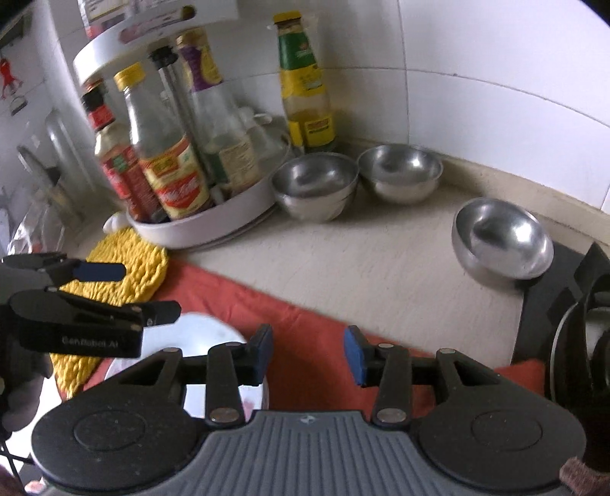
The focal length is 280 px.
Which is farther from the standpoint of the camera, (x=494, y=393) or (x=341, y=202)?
(x=341, y=202)

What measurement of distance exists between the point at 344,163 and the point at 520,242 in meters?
0.242

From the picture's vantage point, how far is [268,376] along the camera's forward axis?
9.34 inches

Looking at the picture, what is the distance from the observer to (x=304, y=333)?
0.260 metres

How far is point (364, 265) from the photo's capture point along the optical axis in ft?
1.006

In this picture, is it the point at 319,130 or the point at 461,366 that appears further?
the point at 319,130

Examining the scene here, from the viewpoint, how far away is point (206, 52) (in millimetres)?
232

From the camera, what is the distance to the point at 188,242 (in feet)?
1.178

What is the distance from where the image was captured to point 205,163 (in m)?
0.325

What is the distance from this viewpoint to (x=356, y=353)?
10.2 cm

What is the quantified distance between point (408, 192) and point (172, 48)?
383 millimetres

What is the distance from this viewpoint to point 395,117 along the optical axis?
14.44 inches

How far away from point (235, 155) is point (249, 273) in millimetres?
142

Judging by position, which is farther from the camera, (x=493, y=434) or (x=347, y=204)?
(x=347, y=204)

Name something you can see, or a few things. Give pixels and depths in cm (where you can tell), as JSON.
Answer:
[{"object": "plate", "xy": [213, 335], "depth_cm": 25.1}, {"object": "black stove", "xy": [564, 304]}]

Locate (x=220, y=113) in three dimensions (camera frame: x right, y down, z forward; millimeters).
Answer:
(-98, -170, 282)

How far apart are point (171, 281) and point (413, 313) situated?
292 mm

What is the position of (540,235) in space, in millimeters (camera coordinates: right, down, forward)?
(248, -30, 223)
